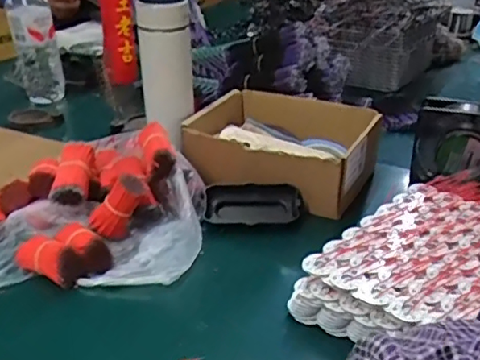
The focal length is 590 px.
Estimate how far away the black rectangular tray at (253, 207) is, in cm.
71.2
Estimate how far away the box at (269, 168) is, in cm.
79.5
